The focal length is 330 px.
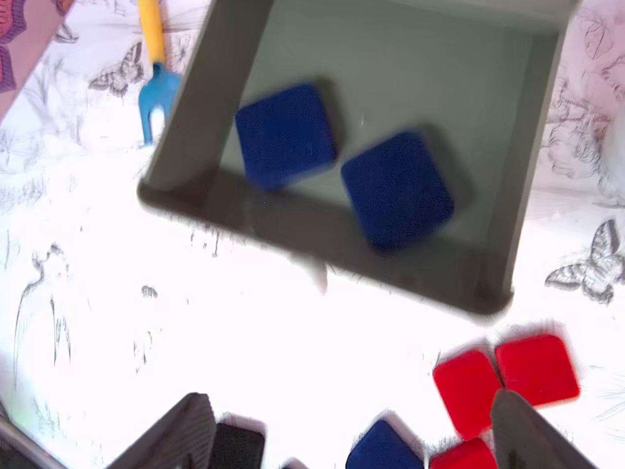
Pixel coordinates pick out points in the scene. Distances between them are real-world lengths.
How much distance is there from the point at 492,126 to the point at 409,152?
6.1 cm

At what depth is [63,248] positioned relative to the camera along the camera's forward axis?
45.3 cm

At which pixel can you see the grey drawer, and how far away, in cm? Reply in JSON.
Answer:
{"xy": [203, 77], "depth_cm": 21.3}

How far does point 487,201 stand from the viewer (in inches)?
7.71

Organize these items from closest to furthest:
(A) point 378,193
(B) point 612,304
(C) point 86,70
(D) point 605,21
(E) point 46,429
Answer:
1. (A) point 378,193
2. (B) point 612,304
3. (D) point 605,21
4. (E) point 46,429
5. (C) point 86,70

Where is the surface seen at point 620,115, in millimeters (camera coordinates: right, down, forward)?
(273, -98, 260)

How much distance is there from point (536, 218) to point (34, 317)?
584 mm

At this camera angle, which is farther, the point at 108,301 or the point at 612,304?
the point at 108,301

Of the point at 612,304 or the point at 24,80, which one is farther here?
the point at 24,80

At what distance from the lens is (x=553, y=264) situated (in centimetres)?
30.5

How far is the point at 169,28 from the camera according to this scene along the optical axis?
1.562ft

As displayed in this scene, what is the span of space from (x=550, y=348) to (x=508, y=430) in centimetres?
25.4

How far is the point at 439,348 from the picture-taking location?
32.2 cm

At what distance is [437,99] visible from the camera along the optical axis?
212 millimetres

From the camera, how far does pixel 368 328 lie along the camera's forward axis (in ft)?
1.124

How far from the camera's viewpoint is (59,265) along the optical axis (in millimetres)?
450

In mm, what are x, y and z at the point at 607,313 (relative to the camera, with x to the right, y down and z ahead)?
(281, 70, 286)

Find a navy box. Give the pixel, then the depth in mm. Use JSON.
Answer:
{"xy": [384, 468], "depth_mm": 300}

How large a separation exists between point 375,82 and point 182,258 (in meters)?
0.294
